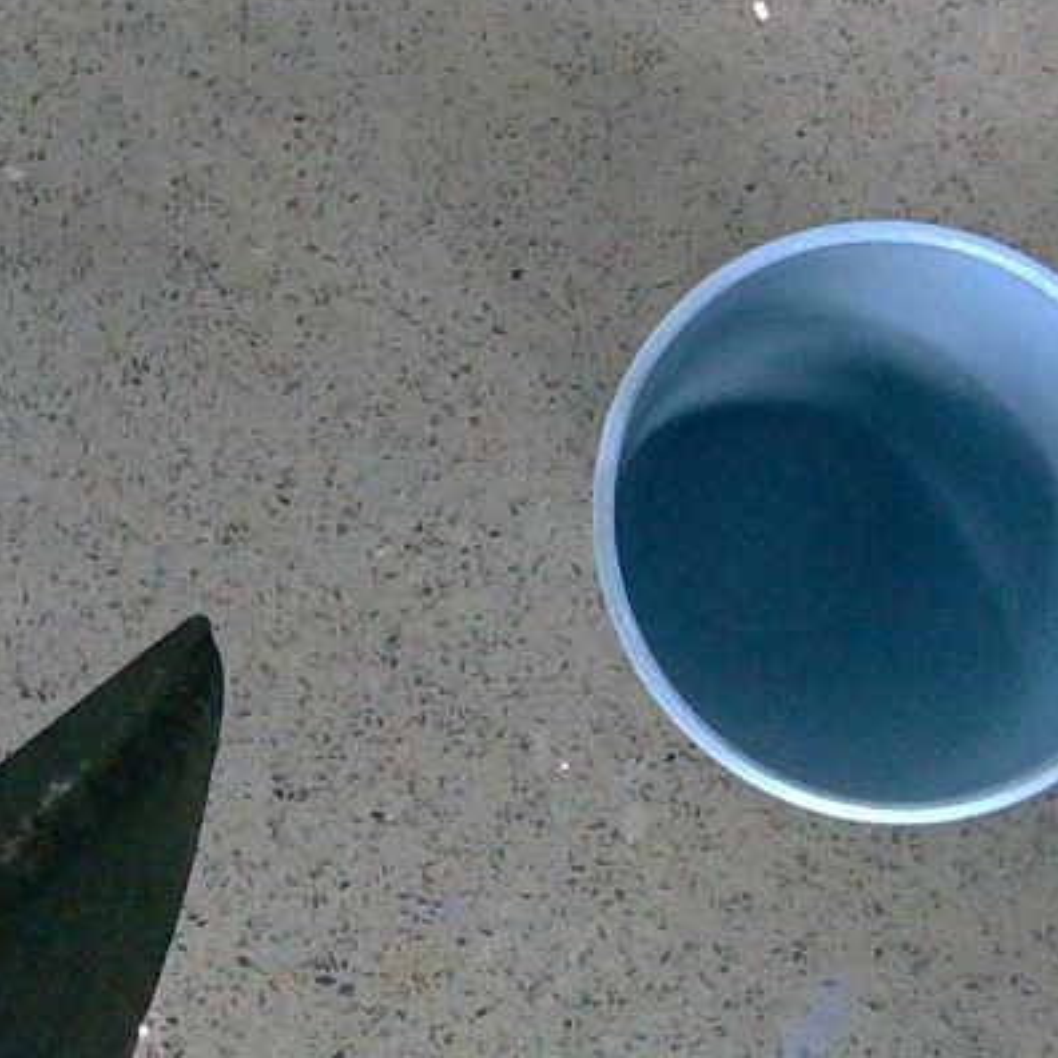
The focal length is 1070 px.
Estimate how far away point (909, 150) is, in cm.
25.4
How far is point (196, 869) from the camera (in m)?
0.227
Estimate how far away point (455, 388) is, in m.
0.244
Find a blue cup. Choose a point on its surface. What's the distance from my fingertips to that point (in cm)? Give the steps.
Where the fingertips would meet: at (643, 657), depth ~ 10.2 cm
Blue cup: at (891, 498), depth ~ 23.7 cm
Forward = object depth - fingertip depth = 23.7 - 10.2 = 13.5 cm
Right of the fingertips ~ 6.7 cm
Down from the fingertips ~ -0.7 cm
Distance = sqrt(forward**2 + right**2 + down**2) = sqrt(13.5**2 + 6.7**2 + (-0.7)**2) = 15.1 cm
